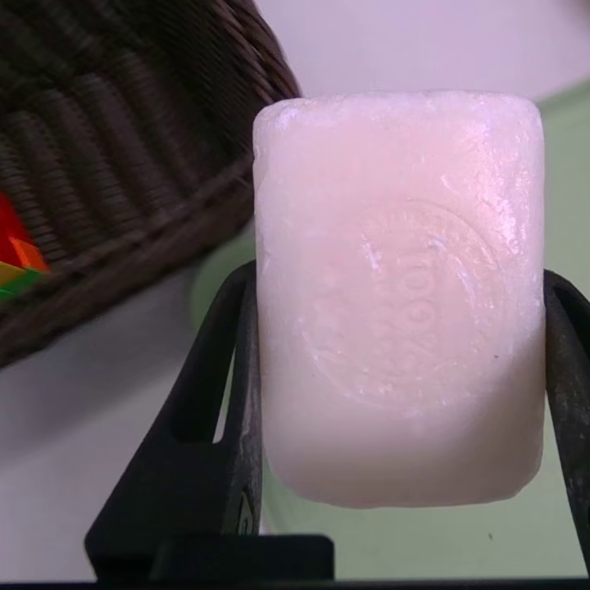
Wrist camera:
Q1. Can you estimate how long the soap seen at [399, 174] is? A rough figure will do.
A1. Approx. 9 cm

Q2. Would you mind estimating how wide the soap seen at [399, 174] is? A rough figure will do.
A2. Approx. 6 cm

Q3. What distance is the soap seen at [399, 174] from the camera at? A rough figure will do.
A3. Approx. 11 cm

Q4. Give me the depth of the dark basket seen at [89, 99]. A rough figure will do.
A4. Approx. 30 cm

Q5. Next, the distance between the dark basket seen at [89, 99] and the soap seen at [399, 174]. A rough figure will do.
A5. Approx. 27 cm

